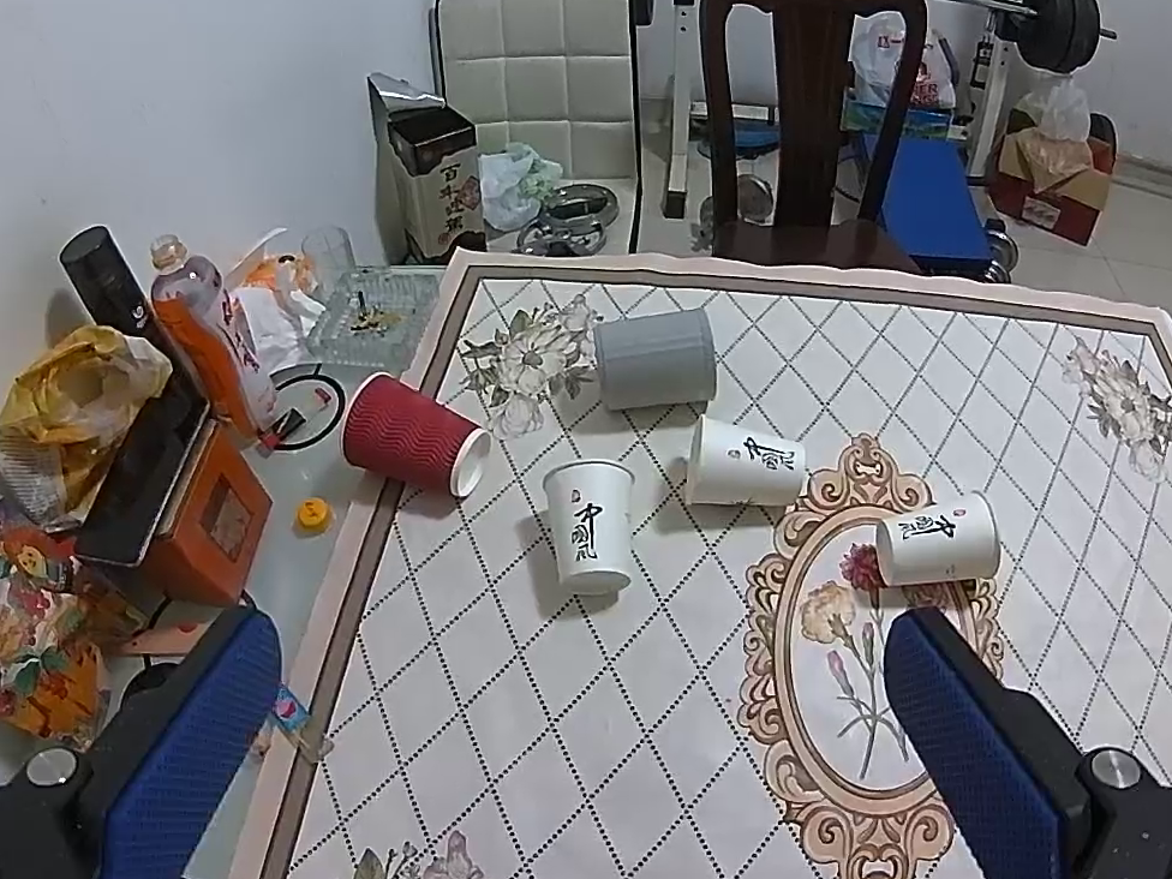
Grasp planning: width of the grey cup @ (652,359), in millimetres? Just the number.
97
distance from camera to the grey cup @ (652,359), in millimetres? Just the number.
602
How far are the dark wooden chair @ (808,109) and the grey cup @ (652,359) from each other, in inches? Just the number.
32.3
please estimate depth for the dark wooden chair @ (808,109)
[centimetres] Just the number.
117.9
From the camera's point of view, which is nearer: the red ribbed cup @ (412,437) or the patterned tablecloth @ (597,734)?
patterned tablecloth
